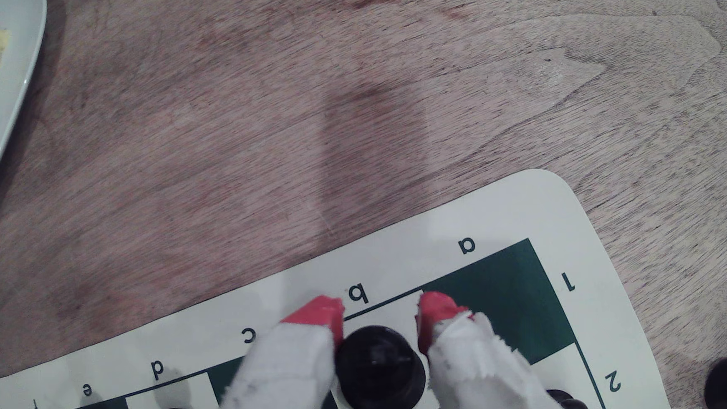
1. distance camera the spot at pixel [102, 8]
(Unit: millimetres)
About 243 mm
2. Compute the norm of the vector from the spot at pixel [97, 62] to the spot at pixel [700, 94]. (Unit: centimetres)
About 28.6 cm
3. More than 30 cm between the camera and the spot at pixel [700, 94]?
No
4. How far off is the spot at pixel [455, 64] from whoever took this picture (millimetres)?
About 187 mm
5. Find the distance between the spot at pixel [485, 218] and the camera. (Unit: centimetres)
About 16.0 cm
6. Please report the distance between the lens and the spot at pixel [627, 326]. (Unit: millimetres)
About 139 mm
